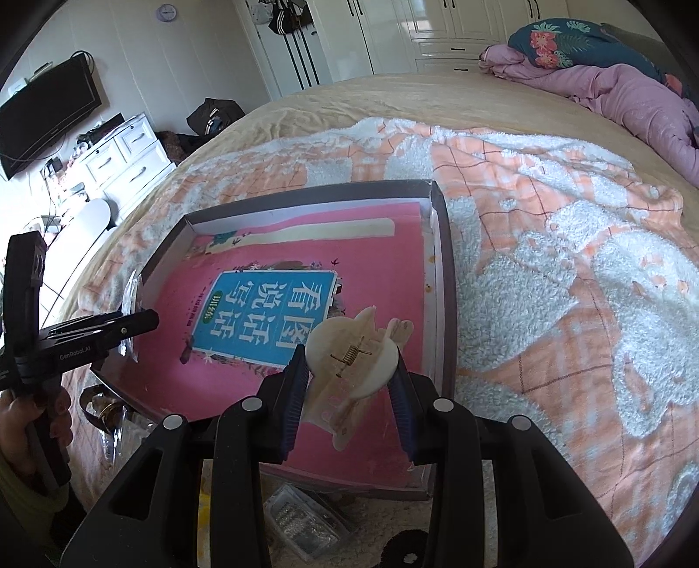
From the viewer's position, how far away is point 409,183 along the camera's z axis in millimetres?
218

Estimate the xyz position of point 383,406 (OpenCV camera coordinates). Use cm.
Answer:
(2.0, 6.7, 14.0)

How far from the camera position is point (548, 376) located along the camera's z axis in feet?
0.382

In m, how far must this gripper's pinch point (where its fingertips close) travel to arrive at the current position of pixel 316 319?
0.065

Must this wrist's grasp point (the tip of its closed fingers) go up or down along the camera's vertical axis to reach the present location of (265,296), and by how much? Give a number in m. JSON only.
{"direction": "up", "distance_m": 0.029}

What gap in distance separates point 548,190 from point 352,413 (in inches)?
10.64

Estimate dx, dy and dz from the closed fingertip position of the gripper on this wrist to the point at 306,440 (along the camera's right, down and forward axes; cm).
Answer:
(-2.5, 5.0, 0.5)

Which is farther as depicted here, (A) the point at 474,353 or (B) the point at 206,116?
(B) the point at 206,116

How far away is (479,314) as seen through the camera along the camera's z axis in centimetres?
16.1

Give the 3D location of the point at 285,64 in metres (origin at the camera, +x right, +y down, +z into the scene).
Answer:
(-0.725, -2.628, 2.280)

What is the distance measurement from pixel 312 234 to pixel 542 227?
220 millimetres

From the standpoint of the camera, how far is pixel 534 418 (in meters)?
0.106

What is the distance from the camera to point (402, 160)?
308 millimetres

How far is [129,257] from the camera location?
356 millimetres

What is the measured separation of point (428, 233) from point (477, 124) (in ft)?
1.144

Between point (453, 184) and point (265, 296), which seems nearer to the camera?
point (265, 296)

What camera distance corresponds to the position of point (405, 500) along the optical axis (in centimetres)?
8.2

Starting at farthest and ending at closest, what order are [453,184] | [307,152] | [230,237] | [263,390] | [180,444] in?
[307,152] > [230,237] > [453,184] > [263,390] > [180,444]

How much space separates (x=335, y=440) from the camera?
4.49 inches

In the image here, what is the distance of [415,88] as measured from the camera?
717mm

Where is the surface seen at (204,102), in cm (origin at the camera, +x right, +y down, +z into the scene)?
(-127.2, -165.2, 170.7)

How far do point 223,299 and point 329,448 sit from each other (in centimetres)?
15.6

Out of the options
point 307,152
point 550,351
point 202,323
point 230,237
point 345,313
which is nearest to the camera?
point 550,351

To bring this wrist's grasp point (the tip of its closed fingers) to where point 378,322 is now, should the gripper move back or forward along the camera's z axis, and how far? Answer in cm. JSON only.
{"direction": "forward", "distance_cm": 4.8}

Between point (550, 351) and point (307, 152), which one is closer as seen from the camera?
point (550, 351)

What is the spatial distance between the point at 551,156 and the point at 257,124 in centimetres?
87.5

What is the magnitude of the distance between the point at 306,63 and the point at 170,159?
2144 millimetres
